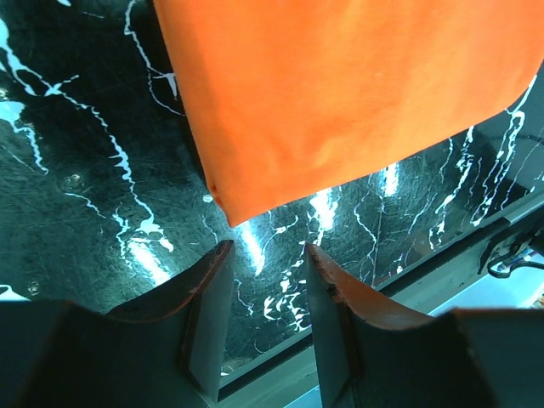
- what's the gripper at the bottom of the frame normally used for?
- It's used for grasping and moving objects.
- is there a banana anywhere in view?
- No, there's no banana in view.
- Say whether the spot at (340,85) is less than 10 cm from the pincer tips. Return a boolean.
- True
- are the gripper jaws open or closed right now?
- Open, with a gap between them
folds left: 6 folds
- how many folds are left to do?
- There are 6 folds left.
